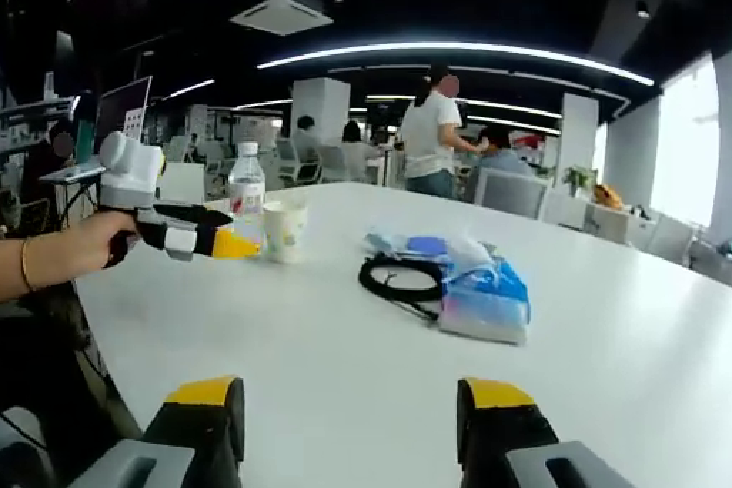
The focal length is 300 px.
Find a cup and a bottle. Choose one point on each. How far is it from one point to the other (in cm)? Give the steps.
Cup: at (283, 214), depth ≈ 43.6 cm
Bottle: at (246, 179), depth ≈ 46.4 cm
Difference across the image ≈ 9.2 cm
Depth difference = 46.4 - 43.6 = 2.8 cm
Total distance = sqrt(difference across the image^2 + depth difference^2) = sqrt(9.2^2 + 2.8^2) = 9.6 cm
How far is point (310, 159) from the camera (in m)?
3.74
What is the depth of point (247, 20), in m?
2.84
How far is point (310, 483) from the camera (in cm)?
14.6
